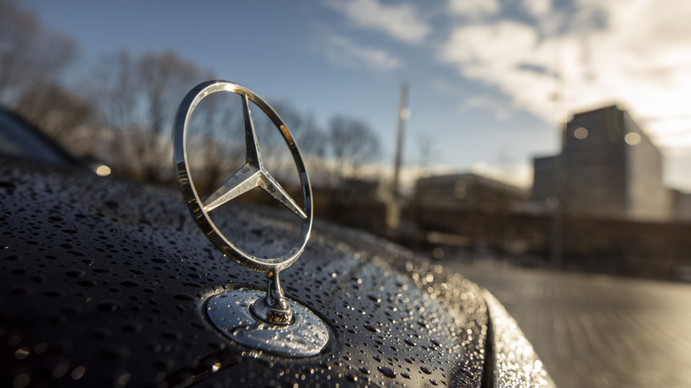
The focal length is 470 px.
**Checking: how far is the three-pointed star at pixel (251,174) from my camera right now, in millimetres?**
114

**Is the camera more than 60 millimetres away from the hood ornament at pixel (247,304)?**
Yes

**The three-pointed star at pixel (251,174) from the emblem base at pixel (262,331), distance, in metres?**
0.037

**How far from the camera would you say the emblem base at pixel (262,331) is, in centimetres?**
10.0

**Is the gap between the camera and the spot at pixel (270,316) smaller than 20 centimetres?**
Yes

